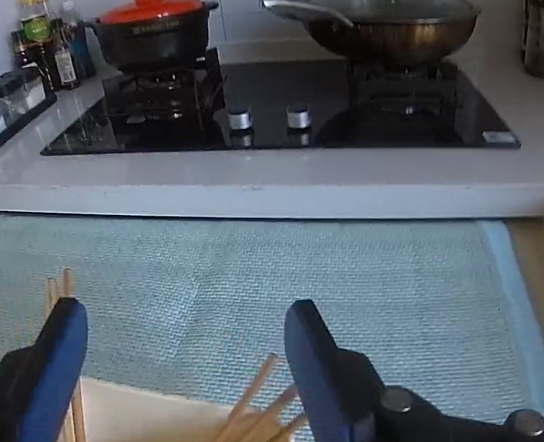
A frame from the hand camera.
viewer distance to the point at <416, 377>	40.1 cm
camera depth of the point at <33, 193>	63.2 cm
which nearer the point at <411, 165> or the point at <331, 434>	the point at <331, 434>
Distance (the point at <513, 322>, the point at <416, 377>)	13.0 cm
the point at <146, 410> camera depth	26.3 cm
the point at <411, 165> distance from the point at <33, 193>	54.0 cm
